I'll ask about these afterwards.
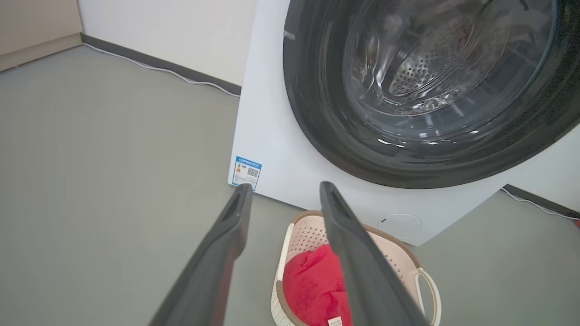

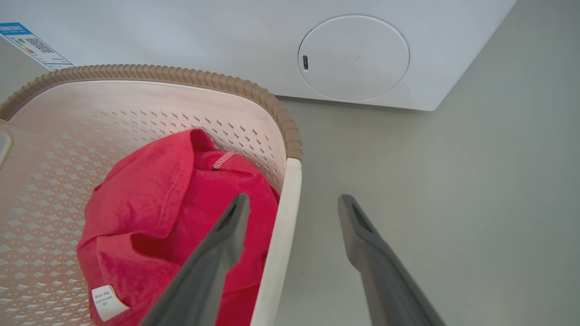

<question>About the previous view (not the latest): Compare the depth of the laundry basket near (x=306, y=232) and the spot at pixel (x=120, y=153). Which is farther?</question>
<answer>The spot at pixel (x=120, y=153)</answer>
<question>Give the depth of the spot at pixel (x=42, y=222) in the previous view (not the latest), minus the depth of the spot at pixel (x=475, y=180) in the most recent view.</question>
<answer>17.4 cm</answer>
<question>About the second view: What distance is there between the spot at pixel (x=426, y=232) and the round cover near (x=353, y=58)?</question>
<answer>21.2 cm</answer>
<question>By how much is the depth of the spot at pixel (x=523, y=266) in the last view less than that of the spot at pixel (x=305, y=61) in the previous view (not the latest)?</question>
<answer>13.0 cm</answer>
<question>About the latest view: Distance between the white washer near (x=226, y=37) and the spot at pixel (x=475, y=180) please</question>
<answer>33.2 cm</answer>
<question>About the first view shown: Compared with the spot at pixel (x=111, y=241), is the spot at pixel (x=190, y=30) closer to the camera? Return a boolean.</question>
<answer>False</answer>
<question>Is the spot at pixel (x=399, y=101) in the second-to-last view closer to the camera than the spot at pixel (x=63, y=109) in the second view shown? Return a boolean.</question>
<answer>False</answer>
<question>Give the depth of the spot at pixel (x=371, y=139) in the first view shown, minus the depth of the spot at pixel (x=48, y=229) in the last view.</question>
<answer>19.7 cm</answer>
